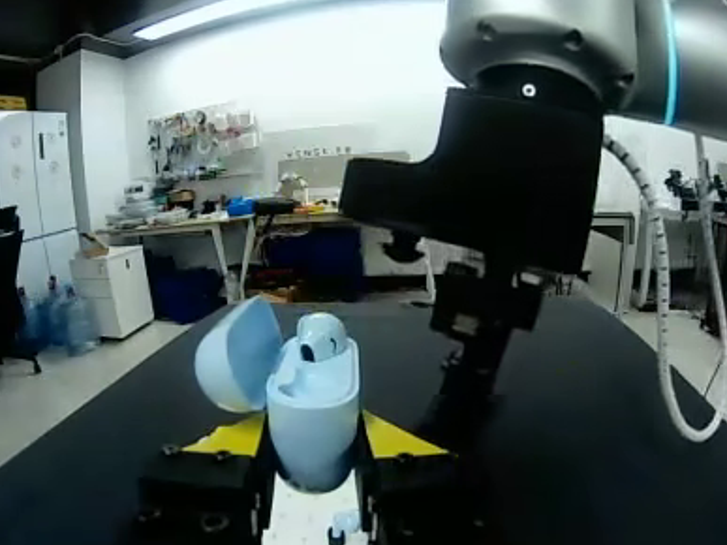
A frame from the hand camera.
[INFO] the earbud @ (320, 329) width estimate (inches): 0.6
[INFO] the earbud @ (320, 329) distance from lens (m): 0.121
